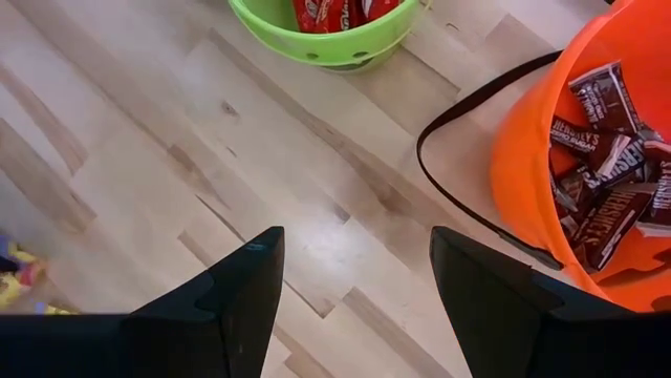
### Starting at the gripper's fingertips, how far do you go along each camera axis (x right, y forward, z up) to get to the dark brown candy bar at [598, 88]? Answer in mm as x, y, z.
(188, 145, 93)

